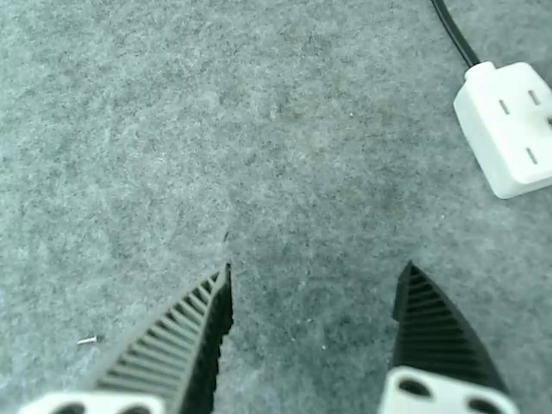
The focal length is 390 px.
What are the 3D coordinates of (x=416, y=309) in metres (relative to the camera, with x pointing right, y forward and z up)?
(0.033, 0.092, -0.024)

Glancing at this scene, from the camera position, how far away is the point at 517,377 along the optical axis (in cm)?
13.7

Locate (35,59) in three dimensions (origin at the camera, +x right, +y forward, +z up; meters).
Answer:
(-0.126, 0.205, 0.078)

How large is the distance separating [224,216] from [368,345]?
0.077m

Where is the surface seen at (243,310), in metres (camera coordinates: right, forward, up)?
(-0.012, 0.154, -0.040)

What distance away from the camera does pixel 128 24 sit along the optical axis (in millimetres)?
206

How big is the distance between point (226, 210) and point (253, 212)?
0.039ft

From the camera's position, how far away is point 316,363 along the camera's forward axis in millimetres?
145

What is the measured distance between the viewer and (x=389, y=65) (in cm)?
18.2

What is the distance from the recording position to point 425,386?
68mm

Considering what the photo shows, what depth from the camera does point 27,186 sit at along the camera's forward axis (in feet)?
0.594

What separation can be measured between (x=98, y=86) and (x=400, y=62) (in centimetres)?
14.7

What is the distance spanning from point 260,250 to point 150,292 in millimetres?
48

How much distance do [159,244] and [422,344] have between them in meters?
0.118

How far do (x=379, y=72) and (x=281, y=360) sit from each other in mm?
133

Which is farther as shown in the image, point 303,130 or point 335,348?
point 303,130

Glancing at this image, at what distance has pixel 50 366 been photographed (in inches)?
6.06

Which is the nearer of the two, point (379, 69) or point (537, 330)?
point (537, 330)

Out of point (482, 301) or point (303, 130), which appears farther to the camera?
point (303, 130)

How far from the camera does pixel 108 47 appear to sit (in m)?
0.203

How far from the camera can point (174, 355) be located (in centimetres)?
8.6
